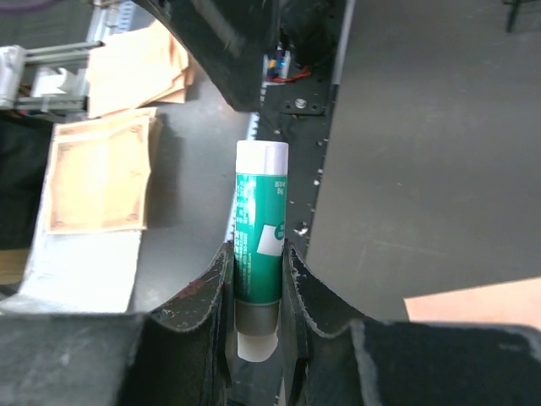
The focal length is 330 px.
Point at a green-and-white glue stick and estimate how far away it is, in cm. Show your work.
Position in the image: (262, 160)
Opposite edges: (255, 361), (262, 141)
Size in the image = sqrt((262 - 255)^2 + (361 - 141)^2) = 220 px
Actual size: about 8.2 cm
Distance = focal length * actual size / size in the image = 330 * 8.2 / 220 = 12.3 cm
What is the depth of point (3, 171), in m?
0.772
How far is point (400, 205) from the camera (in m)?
0.408
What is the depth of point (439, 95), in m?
0.409
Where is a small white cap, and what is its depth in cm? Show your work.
Position in the image: (254, 348)
Opposite edges: (237, 347), (276, 346)
Size in the image = sqrt((276 - 237)^2 + (347 - 346)^2) = 39 px
Actual size: about 1.5 cm
Distance = focal length * actual size / size in the image = 330 * 1.5 / 39 = 12.7 cm
